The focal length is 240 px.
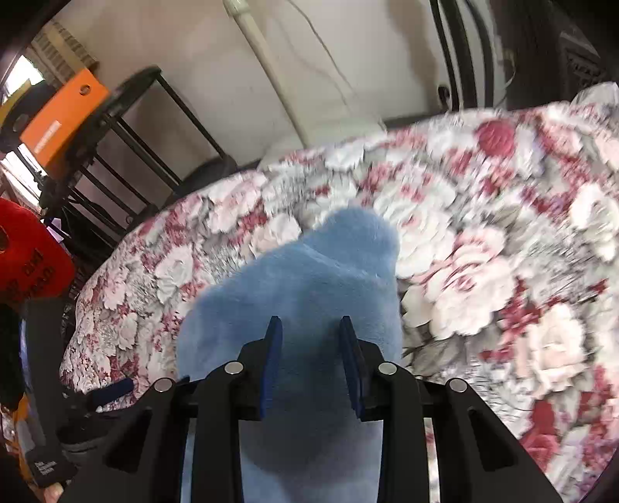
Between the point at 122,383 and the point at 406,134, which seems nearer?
the point at 122,383

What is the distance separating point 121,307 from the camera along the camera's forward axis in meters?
0.345

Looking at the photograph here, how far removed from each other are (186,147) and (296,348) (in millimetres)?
859

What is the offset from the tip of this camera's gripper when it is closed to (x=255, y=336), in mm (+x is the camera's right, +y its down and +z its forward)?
(-33, 6, 2)

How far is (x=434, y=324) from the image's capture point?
0.166m

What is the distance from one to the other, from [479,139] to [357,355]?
9.58 inches

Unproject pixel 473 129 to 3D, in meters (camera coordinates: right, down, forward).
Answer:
(0.178, -0.146, 0.184)

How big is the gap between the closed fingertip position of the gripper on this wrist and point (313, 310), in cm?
1.0

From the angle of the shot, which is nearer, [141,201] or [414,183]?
[414,183]

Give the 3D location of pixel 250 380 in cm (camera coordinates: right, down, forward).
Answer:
(-2.1, 4.0, 7.3)

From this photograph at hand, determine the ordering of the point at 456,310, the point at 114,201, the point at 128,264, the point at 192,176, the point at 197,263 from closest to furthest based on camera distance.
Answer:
the point at 456,310
the point at 197,263
the point at 128,264
the point at 114,201
the point at 192,176

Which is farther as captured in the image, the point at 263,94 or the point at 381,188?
the point at 263,94

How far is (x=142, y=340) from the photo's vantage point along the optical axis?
0.294 meters

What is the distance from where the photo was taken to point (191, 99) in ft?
1.784

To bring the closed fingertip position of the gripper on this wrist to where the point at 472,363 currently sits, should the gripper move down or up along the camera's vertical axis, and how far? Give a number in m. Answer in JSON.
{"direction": "down", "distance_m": 0.039}

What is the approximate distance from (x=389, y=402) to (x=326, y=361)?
0.189 ft

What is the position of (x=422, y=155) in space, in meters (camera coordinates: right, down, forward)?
(0.113, -0.109, 0.205)

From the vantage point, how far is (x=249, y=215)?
0.976ft

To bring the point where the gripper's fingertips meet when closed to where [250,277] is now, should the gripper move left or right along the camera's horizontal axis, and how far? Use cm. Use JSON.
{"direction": "left", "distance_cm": 4.0}

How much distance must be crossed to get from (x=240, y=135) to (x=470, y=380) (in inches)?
32.22

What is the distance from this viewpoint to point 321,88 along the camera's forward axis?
53.8cm

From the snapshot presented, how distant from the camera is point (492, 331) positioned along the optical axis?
13.9cm

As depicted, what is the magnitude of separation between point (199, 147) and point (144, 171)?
0.950 feet

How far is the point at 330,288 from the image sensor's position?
0.139 metres

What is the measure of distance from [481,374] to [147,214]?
1.115 metres

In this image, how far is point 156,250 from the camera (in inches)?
14.11

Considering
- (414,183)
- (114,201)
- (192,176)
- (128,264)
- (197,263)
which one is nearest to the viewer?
(414,183)
